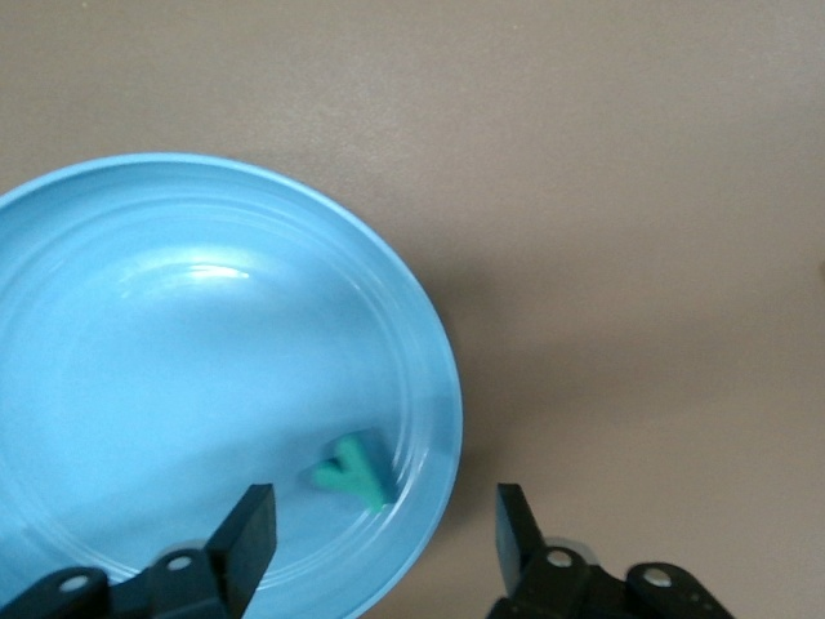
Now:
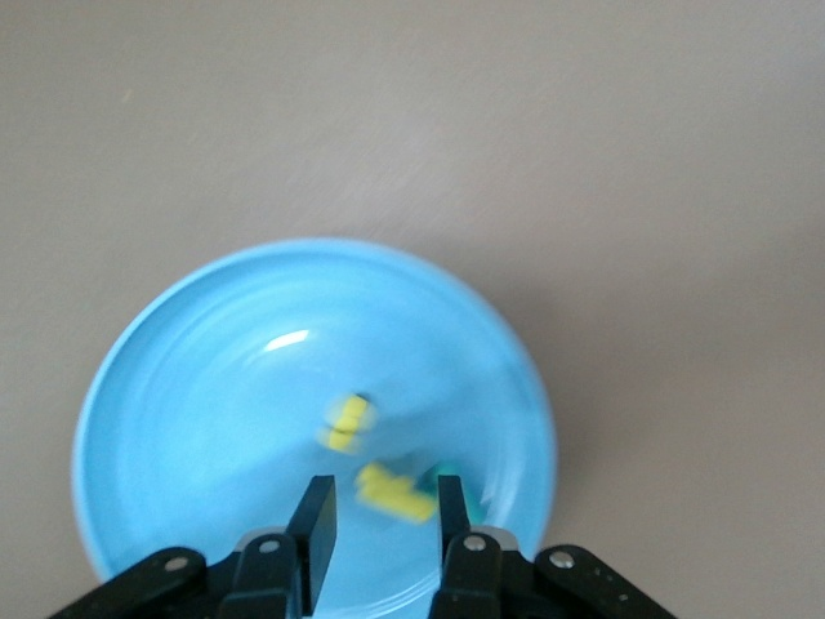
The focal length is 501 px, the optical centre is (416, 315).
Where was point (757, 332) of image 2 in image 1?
[699, 339]
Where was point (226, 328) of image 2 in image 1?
[102, 247]
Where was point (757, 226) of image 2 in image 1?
[719, 227]
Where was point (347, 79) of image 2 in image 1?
out of view
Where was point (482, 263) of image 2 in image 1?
[418, 219]
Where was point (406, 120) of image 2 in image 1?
[353, 36]
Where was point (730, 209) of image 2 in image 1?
[695, 204]
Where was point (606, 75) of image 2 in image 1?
[589, 27]
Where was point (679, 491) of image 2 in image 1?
[592, 495]
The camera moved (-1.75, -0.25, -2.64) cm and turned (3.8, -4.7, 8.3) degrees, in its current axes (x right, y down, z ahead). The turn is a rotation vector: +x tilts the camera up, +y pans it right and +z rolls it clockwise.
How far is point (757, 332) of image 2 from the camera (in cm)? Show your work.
Match in image 1: (699, 339)
Lens distortion: small
With the camera's turn undone = (699, 339) rotated by (-3.8, 4.7, -8.3) degrees = (760, 328)
Disparity in y = 328 - 332 = -4 px, too small to triangulate
Depth ≈ 24.3 cm
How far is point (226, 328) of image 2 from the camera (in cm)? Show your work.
Match in image 1: (102, 247)
Lens distortion: small
With the camera's turn undone = (102, 247) rotated by (-3.8, 4.7, -8.3) degrees = (154, 324)
Disparity in x = 154 - 226 = -72 px
Pixels from centre = 154 - 416 = -262 px
Depth = (focal length * move right - pixels from centre * move ahead) / disparity = (501 * (-1.75) - (-262) * (-2.64)) / (-72) = (-876.75 - 691.68) / (-72) = -1568.43 / (-72) = 21.8 cm
